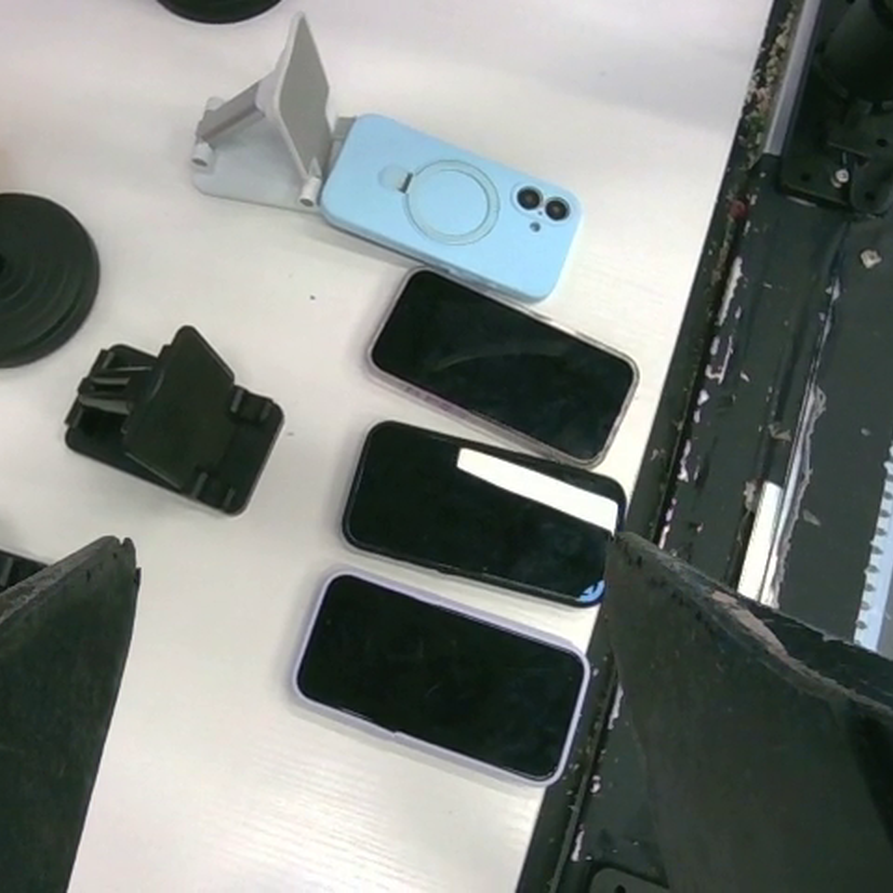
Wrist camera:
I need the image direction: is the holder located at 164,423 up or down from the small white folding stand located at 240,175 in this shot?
Down
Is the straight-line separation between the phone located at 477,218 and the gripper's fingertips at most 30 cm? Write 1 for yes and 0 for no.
0
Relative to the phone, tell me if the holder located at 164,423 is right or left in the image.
Left
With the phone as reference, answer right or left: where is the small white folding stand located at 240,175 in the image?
Left
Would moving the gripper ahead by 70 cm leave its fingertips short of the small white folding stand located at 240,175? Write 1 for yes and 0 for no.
0
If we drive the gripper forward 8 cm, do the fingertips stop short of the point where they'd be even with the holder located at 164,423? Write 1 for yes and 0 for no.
1
